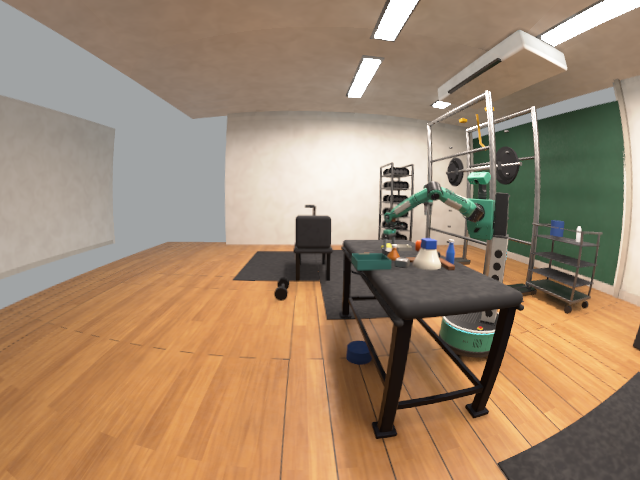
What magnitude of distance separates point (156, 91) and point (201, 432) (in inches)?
226.87

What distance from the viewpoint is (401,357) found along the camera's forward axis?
1075 mm

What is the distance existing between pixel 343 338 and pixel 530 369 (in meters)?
1.63

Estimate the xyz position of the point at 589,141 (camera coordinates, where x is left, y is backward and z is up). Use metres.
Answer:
(-4.701, -2.833, 1.718)

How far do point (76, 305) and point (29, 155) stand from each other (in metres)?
4.12

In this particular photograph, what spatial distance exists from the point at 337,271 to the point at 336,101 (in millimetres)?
3921

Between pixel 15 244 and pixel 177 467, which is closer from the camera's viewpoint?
pixel 177 467

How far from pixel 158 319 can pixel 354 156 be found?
5.81 meters

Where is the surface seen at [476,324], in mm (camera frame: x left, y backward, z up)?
(-1239, -1835, -669)

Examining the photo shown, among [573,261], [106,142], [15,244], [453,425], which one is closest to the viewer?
[453,425]

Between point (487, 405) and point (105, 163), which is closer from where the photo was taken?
point (487, 405)

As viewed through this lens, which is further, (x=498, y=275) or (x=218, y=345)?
(x=218, y=345)

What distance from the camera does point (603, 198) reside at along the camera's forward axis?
2701mm

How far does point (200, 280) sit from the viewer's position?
3.77 meters

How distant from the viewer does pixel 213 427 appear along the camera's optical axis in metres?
1.16

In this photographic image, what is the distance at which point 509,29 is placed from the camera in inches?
80.44

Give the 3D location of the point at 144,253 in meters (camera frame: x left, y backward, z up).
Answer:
(4.120, -5.463, -0.317)

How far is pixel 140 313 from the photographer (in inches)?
96.96

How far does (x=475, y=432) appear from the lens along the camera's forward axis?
1.06 metres

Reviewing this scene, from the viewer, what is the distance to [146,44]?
8.361 feet

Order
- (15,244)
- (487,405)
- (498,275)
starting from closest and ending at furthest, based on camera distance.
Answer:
(487,405) → (498,275) → (15,244)

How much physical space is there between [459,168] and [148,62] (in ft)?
18.30

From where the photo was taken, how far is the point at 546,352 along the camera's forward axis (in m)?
1.64
